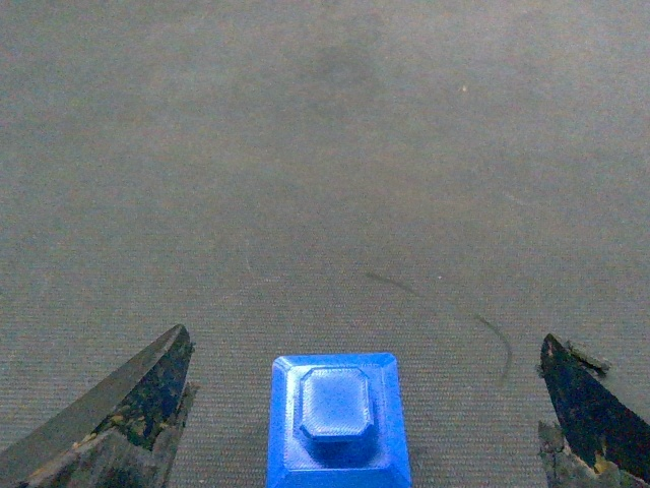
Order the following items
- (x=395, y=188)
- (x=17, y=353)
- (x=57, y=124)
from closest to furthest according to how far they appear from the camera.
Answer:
(x=17, y=353)
(x=395, y=188)
(x=57, y=124)

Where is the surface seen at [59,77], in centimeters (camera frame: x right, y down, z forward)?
(-29.8, -19.3, 44.3)

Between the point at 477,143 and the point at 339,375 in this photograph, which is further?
the point at 477,143

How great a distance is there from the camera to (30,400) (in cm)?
21.6

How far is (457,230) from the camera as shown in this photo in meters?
0.288

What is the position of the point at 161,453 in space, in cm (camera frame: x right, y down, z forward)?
(-3.5, 4.1, 8.3)

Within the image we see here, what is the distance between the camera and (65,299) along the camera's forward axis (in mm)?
255

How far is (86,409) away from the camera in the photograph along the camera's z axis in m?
0.070

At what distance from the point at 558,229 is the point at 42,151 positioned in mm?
423

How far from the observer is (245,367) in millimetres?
225

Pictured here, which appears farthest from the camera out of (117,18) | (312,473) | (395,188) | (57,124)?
(117,18)

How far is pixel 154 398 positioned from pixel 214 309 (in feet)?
0.559

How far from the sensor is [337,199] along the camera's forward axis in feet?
1.013

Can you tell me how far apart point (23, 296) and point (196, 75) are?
0.293m

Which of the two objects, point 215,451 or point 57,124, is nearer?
point 215,451

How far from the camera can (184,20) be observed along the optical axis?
0.541 meters

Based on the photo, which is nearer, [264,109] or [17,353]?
[17,353]

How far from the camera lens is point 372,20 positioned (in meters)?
0.540

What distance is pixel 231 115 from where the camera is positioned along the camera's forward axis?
391mm

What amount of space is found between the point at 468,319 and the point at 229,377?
5.51 inches

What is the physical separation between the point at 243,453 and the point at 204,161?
0.237 m

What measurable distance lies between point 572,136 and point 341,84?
227 mm

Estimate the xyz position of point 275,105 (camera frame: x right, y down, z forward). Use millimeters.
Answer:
(-58, -147, 403)
